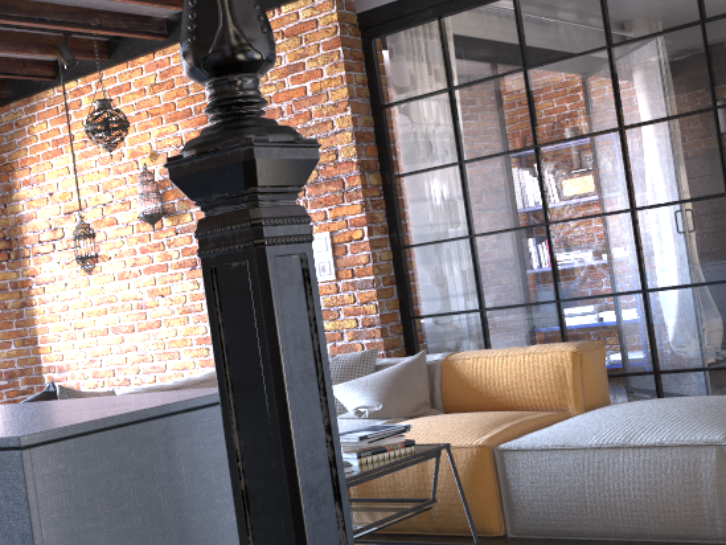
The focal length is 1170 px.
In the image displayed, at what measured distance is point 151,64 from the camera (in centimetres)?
693

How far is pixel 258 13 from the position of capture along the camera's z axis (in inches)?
77.7

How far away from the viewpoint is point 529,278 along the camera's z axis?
5.82 m

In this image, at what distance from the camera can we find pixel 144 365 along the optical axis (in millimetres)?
7160

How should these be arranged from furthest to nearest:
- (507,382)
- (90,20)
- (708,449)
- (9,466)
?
(90,20), (507,382), (708,449), (9,466)

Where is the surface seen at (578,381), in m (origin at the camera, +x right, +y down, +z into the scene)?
(0.91, 0.47, 5.11)

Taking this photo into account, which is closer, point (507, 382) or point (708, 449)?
point (708, 449)

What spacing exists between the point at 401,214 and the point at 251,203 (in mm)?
4314

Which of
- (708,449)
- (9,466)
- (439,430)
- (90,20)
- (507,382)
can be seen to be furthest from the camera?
(90,20)

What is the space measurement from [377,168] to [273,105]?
697mm

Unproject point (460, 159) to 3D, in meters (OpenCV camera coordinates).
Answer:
(0.49, -0.57, 6.00)

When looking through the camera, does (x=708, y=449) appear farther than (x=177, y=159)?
Yes

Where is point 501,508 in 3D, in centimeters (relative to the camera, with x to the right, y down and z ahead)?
(52, 89, 450)

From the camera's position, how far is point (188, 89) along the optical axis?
678cm

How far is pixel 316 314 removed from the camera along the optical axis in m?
2.01

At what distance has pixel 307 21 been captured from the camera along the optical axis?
6240mm

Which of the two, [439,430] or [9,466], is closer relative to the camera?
[9,466]

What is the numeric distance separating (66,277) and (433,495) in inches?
159

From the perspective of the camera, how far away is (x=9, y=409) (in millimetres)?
2619

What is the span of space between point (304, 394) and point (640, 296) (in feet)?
12.4

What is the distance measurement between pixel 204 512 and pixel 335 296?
4091mm

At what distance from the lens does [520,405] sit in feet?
17.2

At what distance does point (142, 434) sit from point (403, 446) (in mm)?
2125
